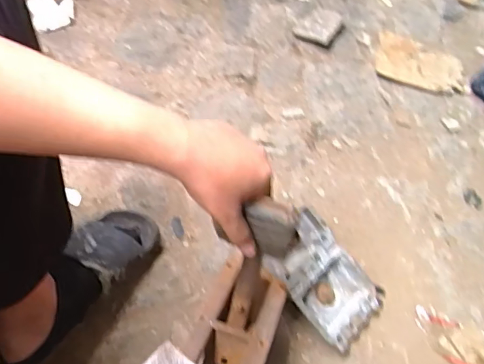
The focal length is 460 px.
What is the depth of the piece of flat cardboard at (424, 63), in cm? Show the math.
Edges: (375, 50), (463, 79)
Physical size ≈ 21.5 cm
Size in the image = √((463 - 375)² + (79 - 50)²) = 93 px
Depth = focal length · physical size / size in the image = 460 · 21.5 / 93 = 106.3 cm
